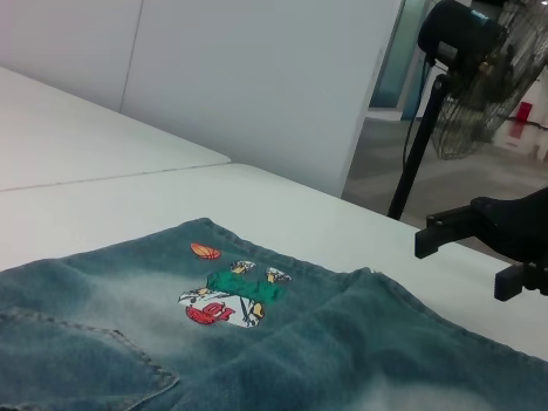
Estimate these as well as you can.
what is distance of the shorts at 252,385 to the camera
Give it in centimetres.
Close to 38.8 centimetres.
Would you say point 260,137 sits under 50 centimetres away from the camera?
Nope
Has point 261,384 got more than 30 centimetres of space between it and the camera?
Yep
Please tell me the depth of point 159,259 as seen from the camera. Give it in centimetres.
Roughly 57.0 centimetres from the viewpoint.
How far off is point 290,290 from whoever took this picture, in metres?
I'd estimate 0.580 metres.
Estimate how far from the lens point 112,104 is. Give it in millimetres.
Looks like 1149 millimetres.
